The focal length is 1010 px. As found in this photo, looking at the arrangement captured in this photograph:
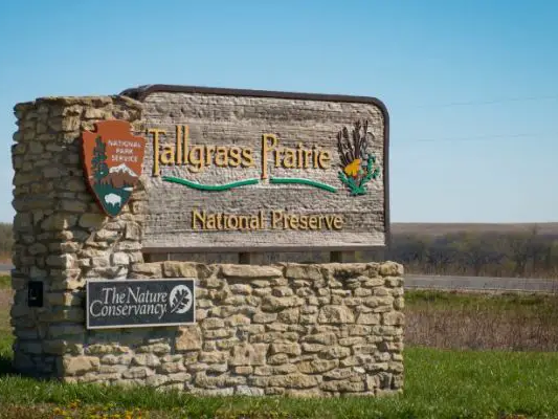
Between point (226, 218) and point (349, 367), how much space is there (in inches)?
95.5

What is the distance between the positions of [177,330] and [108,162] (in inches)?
79.9

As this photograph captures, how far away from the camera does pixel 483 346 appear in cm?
2016

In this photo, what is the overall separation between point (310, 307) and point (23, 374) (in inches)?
135

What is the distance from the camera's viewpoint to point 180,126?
37.9 ft

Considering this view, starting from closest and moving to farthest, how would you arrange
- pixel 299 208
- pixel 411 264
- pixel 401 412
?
pixel 401 412
pixel 299 208
pixel 411 264

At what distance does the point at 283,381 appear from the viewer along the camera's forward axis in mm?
11926

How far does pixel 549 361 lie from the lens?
16.6 meters

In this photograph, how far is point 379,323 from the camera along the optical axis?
1266 centimetres

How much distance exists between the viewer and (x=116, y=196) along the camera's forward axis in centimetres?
1081

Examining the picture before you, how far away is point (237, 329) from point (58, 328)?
2.14 metres

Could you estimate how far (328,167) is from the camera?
41.6ft

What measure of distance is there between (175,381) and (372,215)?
353cm

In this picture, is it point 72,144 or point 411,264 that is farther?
point 411,264

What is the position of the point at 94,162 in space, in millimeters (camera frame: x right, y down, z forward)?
(-1956, -495, 10670)

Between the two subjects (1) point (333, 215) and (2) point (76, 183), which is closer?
(2) point (76, 183)

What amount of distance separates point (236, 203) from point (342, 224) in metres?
1.58

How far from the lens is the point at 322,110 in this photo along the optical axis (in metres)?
12.7

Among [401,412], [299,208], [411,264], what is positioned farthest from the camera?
[411,264]

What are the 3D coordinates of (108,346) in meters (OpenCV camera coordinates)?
(-1.82, 1.46, 10.75)

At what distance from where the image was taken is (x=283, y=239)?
12.3 m

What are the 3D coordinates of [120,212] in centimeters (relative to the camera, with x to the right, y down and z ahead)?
(-172, 3, 1091)
